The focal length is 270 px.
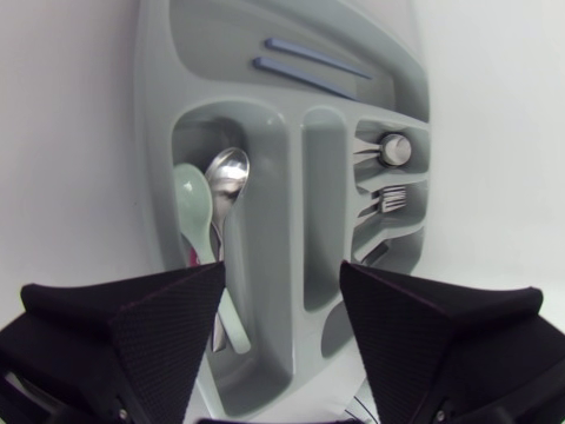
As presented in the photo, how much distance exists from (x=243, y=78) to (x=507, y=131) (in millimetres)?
601

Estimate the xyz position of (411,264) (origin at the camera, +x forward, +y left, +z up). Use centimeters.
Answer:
(33.7, -17.8, -7.5)

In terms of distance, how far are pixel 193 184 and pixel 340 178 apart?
0.091 m

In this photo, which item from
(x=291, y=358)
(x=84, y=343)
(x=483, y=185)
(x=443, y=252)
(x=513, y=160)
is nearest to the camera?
(x=84, y=343)

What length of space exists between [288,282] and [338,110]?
10.3 cm

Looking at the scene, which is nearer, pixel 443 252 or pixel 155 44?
pixel 155 44

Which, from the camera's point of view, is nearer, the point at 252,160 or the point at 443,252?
the point at 252,160

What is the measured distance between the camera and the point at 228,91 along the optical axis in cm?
9.8

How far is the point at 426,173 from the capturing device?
0.312 metres

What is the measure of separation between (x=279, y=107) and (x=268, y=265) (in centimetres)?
8.6

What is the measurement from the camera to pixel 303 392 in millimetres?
277

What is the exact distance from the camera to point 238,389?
15.8 cm

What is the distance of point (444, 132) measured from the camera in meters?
0.527

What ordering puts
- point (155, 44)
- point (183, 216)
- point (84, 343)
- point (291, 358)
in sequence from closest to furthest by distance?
point (84, 343) → point (155, 44) → point (183, 216) → point (291, 358)

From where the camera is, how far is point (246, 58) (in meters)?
0.143

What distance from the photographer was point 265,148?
132 mm

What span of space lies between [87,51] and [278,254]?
0.462ft

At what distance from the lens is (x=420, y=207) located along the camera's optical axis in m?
0.338

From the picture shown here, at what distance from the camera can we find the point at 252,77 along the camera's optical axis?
0.149m

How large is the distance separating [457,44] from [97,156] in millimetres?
683

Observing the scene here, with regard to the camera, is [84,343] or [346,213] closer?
[84,343]

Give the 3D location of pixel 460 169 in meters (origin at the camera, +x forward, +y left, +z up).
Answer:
(0.527, -0.422, 0.097)

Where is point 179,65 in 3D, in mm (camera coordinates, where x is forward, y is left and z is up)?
(82, 38, 53)
